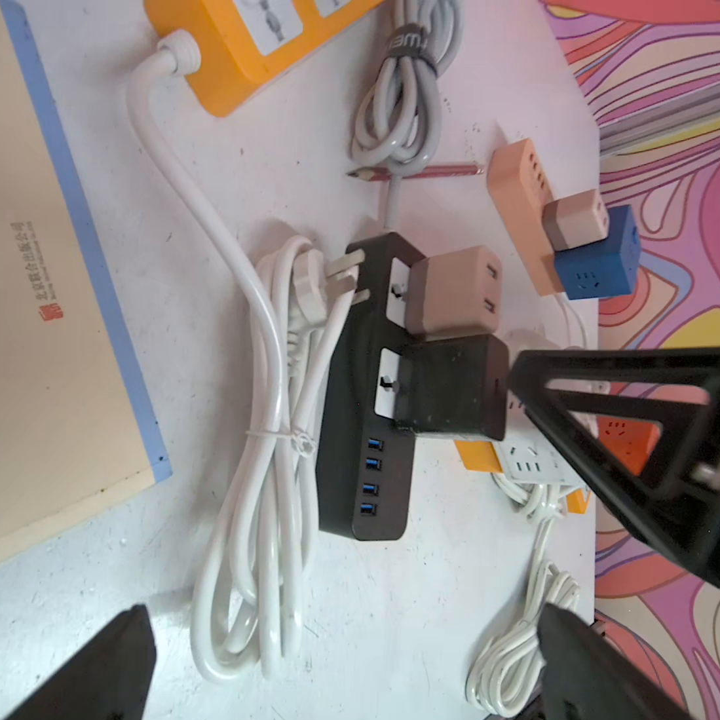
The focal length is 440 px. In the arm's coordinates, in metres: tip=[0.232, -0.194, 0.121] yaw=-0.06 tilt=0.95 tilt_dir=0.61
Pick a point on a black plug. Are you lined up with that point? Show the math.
Black plug: at (452, 388)
Going straight down, the gripper lands at: (133, 540)
Gap right in the picture: about 0.131 m
Gap up in the picture: about 0.057 m
Picture right, in the arm's axes = (cos(yaw), sin(yaw)) = (cos(-0.06), sin(-0.06)) = (0.998, -0.060)
Picture up, in the arm's axes = (-sin(yaw), cos(yaw)) = (0.060, 0.998)
Move = gap right * picture right + gap up * picture up = 0.131 * (0.998, -0.060) + 0.057 * (0.060, 0.998) = (0.134, 0.049) m
Target = tip + move = (0.232, -0.194) + (0.134, 0.049) = (0.366, -0.145) m
Distance to move = sqrt(0.134^2 + 0.049^2) = 0.143 m
Lined up (within 0.02 m)? 0.143 >= 0.02, so no
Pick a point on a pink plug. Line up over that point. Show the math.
Pink plug: at (455, 292)
Going straight down, the gripper lands at: (133, 540)
Gap right in the picture: about 0.140 m
Gap up in the picture: about 0.106 m
Picture right, in the arm's axes = (cos(yaw), sin(yaw)) = (cos(-0.06), sin(-0.06)) = (0.998, -0.060)
Picture up, in the arm's axes = (-sin(yaw), cos(yaw)) = (0.060, 0.998)
Move = gap right * picture right + gap up * picture up = 0.140 * (0.998, -0.060) + 0.106 * (0.060, 0.998) = (0.146, 0.097) m
Target = tip + move = (0.232, -0.194) + (0.146, 0.097) = (0.378, -0.097) m
Distance to move = sqrt(0.146^2 + 0.097^2) = 0.175 m
Lined up to begin with (within 0.02 m)? 0.175 >= 0.02, so no
